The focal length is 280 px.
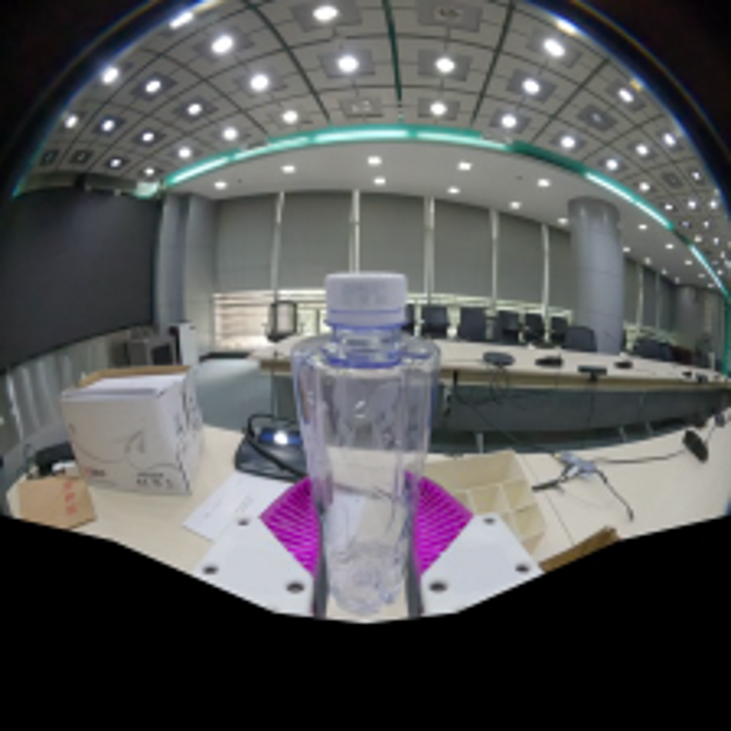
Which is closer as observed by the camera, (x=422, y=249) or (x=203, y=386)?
(x=203, y=386)

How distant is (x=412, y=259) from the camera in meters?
4.902

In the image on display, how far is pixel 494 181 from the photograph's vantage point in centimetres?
334.0

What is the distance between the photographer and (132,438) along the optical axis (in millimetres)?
371

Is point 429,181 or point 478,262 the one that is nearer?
point 429,181

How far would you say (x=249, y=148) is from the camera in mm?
2581

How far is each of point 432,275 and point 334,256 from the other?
1.818 metres

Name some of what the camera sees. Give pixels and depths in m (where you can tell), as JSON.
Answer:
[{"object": "green-lit strip", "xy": [360, 135], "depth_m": 2.600}, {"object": "worktop", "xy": [621, 497]}, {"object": "clear plastic water bottle", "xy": [370, 442]}, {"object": "white cardboard box", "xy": [135, 429], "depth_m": 0.372}]

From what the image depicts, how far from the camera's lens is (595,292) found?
120.31 inches

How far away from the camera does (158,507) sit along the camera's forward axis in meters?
0.382

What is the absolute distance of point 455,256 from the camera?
4930 millimetres

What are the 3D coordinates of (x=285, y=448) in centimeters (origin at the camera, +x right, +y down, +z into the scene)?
(-18.3, 19.0, 60.2)

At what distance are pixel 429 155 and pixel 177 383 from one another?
12.482ft

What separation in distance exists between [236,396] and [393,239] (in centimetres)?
372.6

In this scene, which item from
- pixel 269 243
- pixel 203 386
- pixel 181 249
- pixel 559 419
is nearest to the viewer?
pixel 559 419

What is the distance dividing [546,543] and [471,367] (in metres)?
1.320

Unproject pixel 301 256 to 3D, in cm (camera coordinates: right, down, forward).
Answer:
(-116.3, -191.9, 473.7)

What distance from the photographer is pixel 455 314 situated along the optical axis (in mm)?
5190
